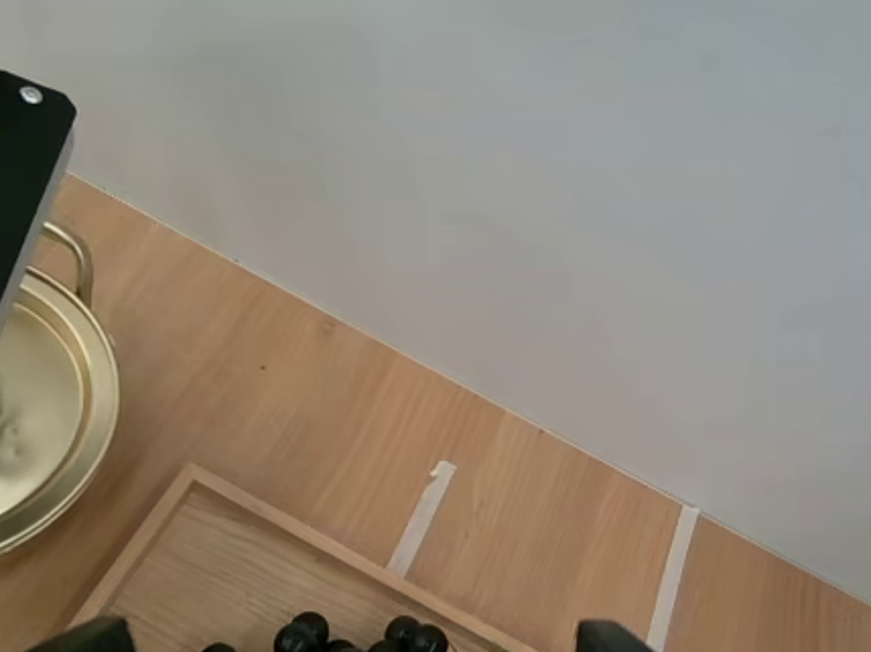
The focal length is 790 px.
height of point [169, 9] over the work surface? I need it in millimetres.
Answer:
Its height is 162 mm.
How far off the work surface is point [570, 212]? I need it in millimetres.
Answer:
It's 171 mm up.
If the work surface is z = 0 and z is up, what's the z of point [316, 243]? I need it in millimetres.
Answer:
Its height is 58 mm.
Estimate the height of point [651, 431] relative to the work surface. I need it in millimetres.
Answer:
Its height is 53 mm.
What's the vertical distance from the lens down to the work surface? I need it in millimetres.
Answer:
It's 432 mm up.
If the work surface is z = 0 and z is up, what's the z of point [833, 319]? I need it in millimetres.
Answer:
Its height is 192 mm.
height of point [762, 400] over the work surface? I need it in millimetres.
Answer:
It's 123 mm up.
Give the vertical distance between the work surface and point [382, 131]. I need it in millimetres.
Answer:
Its height is 159 mm.
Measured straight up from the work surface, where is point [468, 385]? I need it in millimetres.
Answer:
Its height is 0 mm.
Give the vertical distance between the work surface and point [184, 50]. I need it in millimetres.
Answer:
It's 144 mm up.
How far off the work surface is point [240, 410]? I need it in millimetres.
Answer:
Its height is 0 mm.
